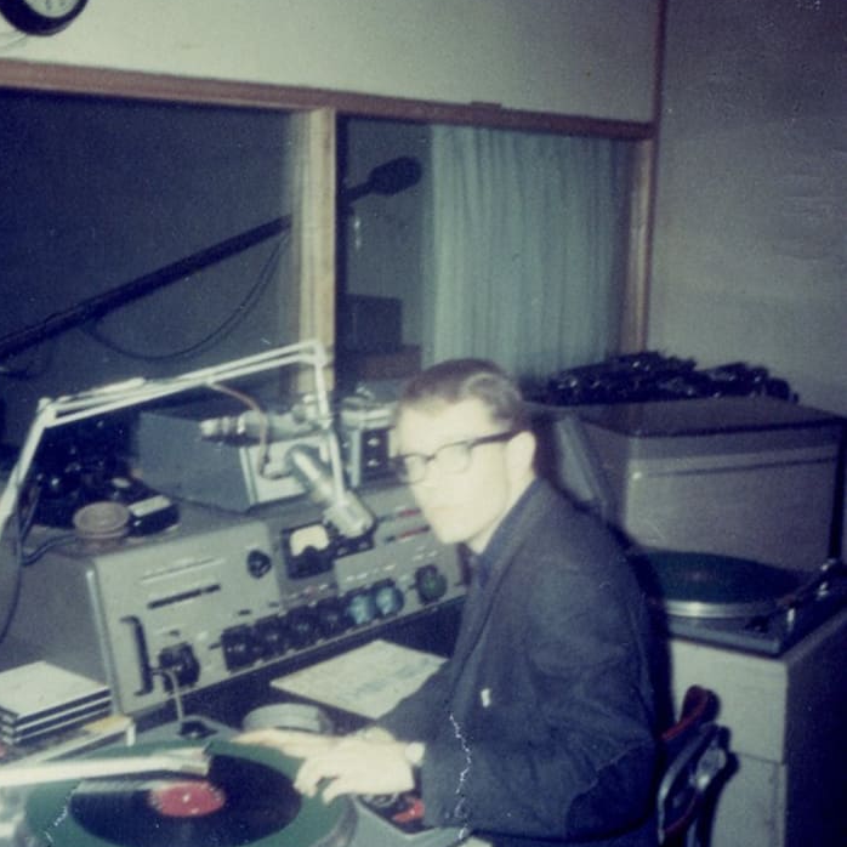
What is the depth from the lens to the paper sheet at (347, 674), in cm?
191.1
